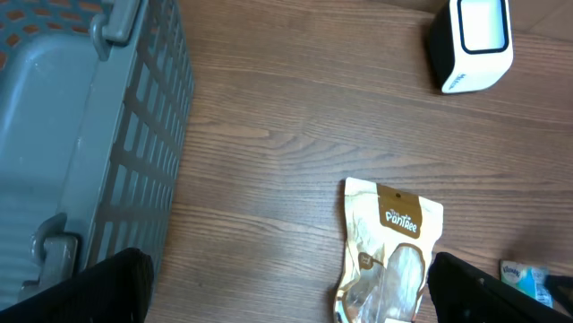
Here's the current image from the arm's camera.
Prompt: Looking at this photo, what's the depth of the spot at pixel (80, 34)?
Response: 39.1 cm

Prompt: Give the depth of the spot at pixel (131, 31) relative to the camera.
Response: 17.1 cm

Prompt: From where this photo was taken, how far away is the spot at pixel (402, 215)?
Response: 37.8 cm

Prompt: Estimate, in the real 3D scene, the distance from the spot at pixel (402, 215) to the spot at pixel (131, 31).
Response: 35.1 cm

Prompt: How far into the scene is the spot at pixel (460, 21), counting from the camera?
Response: 39.1 cm

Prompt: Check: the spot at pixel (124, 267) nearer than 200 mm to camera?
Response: yes

